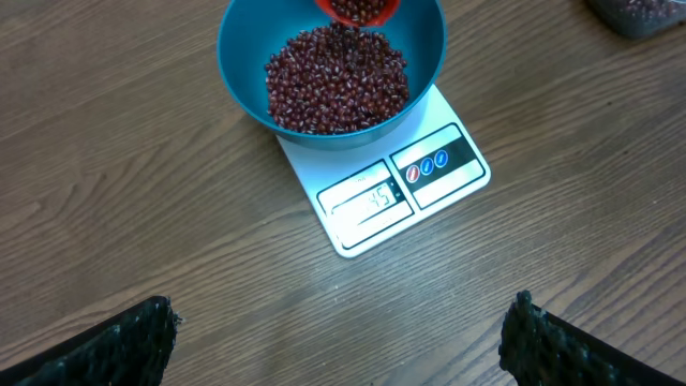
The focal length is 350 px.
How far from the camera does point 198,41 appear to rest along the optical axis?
0.387m

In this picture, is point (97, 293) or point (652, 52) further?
point (652, 52)

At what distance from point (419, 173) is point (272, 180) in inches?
5.38

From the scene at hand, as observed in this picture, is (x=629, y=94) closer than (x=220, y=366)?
No

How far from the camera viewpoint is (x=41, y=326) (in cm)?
30.8

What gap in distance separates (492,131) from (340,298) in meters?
0.210

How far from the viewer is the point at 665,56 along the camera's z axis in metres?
0.340

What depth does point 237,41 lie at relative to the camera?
273 mm

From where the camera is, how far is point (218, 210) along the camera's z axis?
0.327m

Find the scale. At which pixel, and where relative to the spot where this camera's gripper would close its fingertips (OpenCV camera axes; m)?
(435, 176), offset (0.081, -0.049, 0.209)

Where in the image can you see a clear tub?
[638, 13]

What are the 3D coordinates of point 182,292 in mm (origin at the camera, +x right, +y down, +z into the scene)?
(-143, 87, 308)

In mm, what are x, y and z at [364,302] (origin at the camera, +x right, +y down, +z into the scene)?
(18, 92, 294)

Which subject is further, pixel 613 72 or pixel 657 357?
pixel 613 72

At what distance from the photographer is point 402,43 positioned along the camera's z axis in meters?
0.307

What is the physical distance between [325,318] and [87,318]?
213 millimetres

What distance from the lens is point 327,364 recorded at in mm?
283

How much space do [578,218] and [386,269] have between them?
6.84 inches

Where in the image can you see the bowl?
(241, 54)

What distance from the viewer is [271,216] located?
32.2 cm
